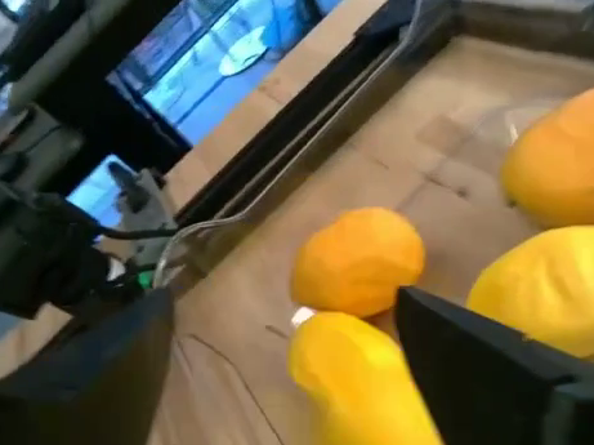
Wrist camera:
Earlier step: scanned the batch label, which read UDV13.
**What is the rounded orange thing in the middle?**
It looks like a piece of fruit.

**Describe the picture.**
A tilted, blurry view shows several yellow and orange fruits on a brown surface, with dark equipment and cables at the left and dark gripper fingers at the bottom.

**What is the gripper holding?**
Nothing, as far as can be seen

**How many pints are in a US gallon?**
8 pints

**gripper to the long yellow fruit at (361,386): go left or go right? Reply in plain English.**
Right, as far as I can tell.

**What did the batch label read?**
The batch label read UDV13.

